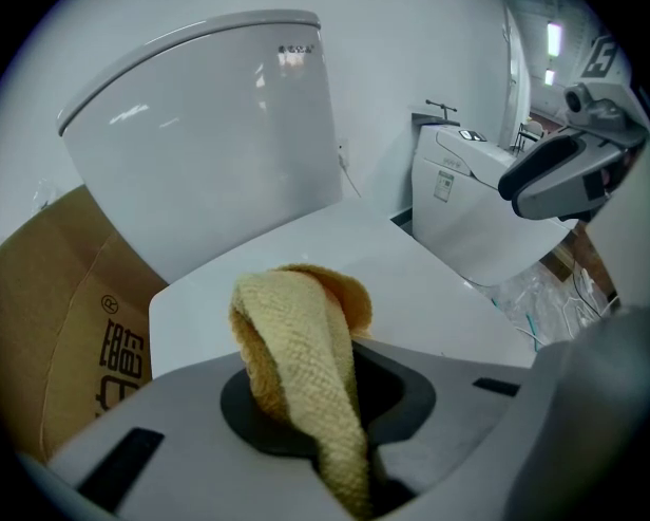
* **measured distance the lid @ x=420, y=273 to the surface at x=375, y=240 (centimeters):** 6.6
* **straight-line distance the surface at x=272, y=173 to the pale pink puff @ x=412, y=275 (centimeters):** Pale pink puff not found
